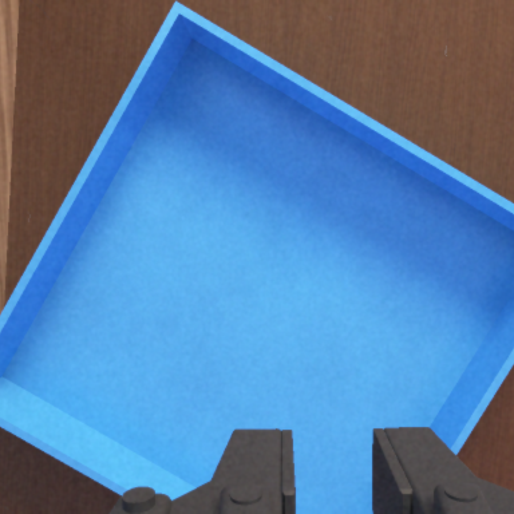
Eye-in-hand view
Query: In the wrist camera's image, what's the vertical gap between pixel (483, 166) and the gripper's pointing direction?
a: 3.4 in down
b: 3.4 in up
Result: b: 3.4 in up
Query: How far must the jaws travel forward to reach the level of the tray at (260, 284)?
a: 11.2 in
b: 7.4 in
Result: a: 11.2 in
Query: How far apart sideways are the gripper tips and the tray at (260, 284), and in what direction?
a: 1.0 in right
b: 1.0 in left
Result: b: 1.0 in left
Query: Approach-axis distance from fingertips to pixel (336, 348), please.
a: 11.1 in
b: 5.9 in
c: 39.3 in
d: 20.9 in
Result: a: 11.1 in
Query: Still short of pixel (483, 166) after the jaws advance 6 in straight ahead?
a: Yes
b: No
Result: a: Yes
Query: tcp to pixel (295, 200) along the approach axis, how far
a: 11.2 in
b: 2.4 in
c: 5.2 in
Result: a: 11.2 in
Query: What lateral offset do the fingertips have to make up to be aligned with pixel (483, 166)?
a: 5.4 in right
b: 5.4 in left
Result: a: 5.4 in right
